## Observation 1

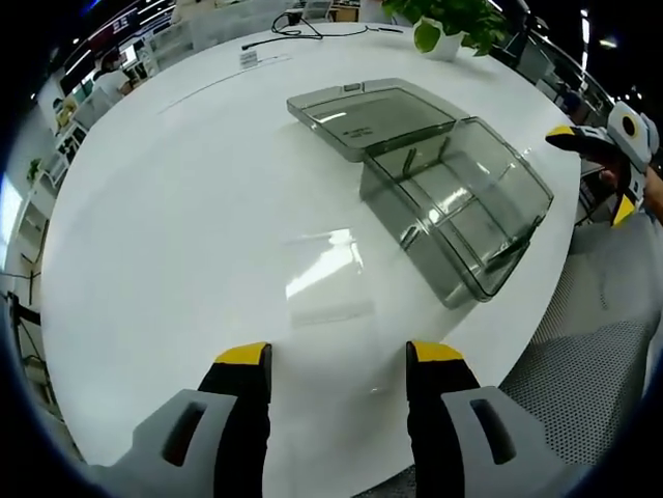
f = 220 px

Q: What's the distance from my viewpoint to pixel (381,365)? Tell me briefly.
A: 12.0 centimetres or so.
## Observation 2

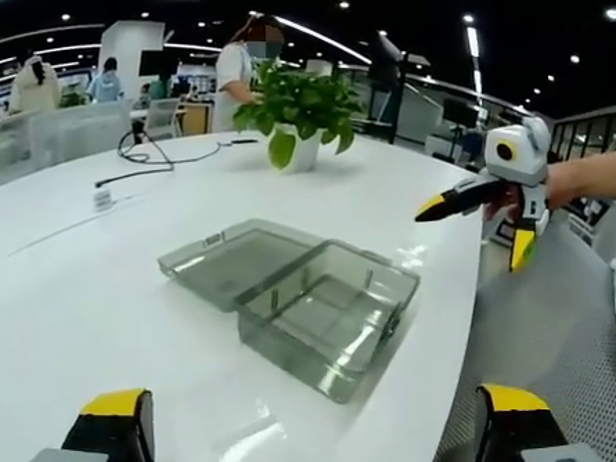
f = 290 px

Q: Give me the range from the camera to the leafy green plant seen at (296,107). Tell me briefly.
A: Roughly 68.6 centimetres.
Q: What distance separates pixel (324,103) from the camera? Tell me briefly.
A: Somewhere near 68.3 centimetres.
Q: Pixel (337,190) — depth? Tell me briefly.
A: Roughly 69.4 centimetres.
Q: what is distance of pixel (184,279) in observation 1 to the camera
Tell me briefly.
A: Its depth is about 13.7 centimetres.
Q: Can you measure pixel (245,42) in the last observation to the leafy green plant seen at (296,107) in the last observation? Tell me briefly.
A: I'd say 118.5 centimetres.
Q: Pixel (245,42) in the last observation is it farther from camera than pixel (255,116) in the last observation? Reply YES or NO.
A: YES
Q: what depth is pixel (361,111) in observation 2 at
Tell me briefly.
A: Estimated at 74.4 centimetres.
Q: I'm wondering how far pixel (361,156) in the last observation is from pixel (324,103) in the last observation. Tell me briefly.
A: About 53.4 centimetres.
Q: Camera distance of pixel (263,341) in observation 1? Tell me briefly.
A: That's 11.8 centimetres.
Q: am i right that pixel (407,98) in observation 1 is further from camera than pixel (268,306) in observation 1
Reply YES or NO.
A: YES
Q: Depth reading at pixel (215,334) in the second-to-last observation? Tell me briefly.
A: Roughly 12.3 centimetres from the viewpoint.
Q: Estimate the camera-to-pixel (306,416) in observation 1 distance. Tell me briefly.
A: Looks like 10.5 centimetres.
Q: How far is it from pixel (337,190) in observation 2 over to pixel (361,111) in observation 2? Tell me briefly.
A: Close to 25.0 centimetres.
